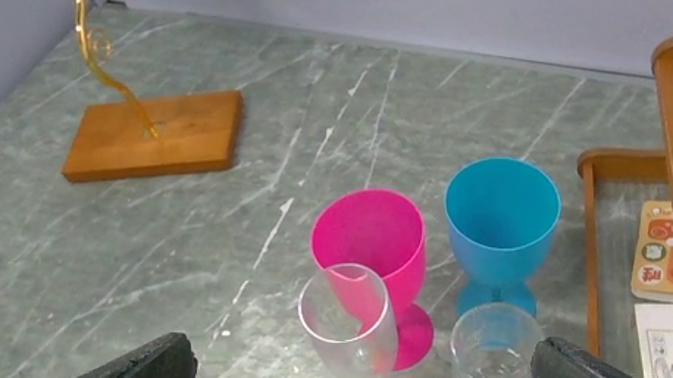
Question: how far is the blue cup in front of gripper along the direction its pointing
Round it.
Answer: Around 26 cm to go.

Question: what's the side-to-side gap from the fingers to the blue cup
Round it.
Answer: It's 10 cm right.

